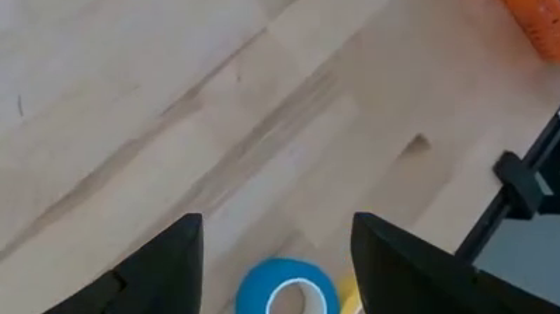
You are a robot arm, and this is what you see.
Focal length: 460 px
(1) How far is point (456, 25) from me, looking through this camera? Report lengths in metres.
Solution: 0.405
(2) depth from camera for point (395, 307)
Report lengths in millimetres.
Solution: 86
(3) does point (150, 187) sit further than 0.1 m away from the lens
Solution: Yep
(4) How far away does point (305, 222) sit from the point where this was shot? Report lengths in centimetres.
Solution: 32.1
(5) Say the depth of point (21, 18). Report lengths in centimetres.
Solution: 24.8
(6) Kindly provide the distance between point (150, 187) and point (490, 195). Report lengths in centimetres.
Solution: 28.7
